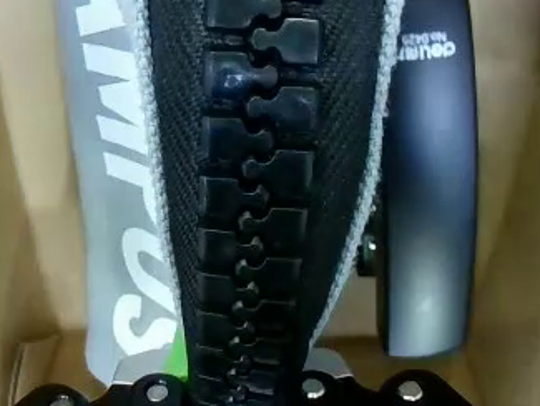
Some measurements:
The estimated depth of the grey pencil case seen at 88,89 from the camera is thirteen centimetres.
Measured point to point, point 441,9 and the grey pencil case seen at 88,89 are ten centimetres apart.
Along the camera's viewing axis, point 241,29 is six centimetres out.
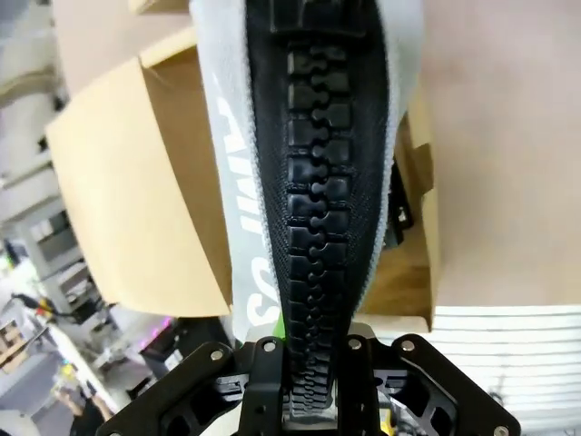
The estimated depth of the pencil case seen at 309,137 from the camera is six centimetres.
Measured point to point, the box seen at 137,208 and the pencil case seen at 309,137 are twenty-six centimetres apart.
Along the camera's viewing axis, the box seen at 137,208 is twenty-eight centimetres out.
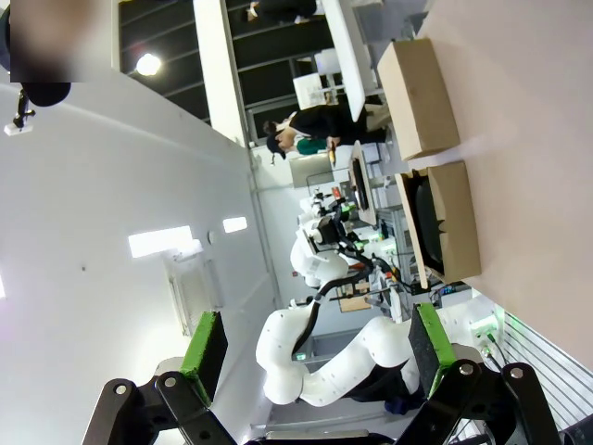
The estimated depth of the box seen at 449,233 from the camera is sixty-three centimetres.
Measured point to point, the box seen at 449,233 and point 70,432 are one hundred ninety-seven centimetres apart.
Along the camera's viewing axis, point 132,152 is two hundred forty-nine centimetres out.
